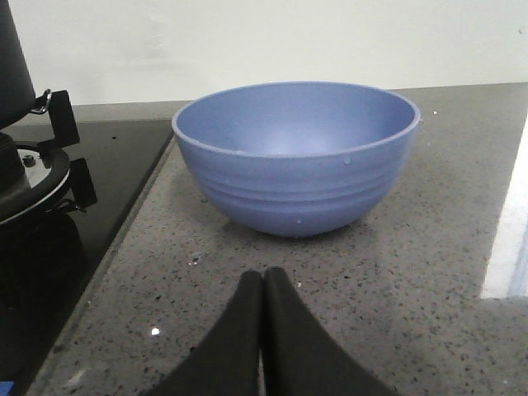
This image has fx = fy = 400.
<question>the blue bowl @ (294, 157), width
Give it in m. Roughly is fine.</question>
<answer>Roughly 0.12 m.</answer>
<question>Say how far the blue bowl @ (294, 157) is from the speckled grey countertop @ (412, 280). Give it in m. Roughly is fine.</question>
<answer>Roughly 0.10 m.</answer>
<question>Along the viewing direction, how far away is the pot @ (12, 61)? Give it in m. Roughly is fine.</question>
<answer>Roughly 0.28 m.</answer>
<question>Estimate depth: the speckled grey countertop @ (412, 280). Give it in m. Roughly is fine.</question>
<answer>Roughly 0.22 m.</answer>
